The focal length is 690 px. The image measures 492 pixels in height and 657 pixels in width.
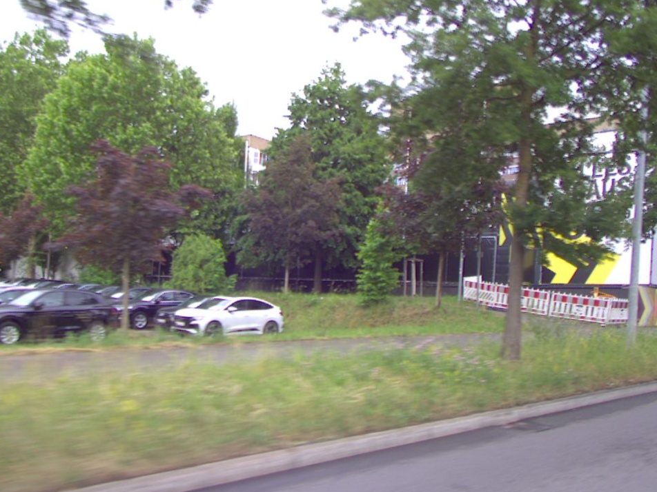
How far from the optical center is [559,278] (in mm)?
34887

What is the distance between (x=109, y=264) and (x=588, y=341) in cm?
1574

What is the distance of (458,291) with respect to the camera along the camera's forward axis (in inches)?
1378

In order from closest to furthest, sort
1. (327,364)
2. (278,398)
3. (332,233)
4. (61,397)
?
(61,397) → (278,398) → (327,364) → (332,233)

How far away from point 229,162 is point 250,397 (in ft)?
110

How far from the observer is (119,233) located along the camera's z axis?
51.9 feet

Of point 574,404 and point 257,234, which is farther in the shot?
point 257,234

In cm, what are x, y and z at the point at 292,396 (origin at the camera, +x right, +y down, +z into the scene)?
(-40, 164, 765)

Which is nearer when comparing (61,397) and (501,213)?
(61,397)

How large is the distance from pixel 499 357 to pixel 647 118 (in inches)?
225

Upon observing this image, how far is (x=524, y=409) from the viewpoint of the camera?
8988 millimetres

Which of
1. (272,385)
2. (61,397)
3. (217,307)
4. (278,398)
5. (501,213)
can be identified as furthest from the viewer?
(217,307)

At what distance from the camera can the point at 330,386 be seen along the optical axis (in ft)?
24.5

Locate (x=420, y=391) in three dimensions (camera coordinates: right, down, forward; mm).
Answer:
(1091, 1686, 8376)

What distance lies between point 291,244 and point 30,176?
58.1 feet

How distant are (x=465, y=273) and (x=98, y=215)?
63.0 feet

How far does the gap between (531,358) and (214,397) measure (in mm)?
6608

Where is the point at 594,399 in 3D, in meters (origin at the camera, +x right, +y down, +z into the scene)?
(3.81, 2.16, 10.38)

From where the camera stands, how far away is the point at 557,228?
41.6 ft

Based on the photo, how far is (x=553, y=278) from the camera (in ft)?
115

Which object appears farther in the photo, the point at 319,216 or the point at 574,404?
the point at 319,216

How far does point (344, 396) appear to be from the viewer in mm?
8021

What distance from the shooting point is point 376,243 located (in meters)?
27.2
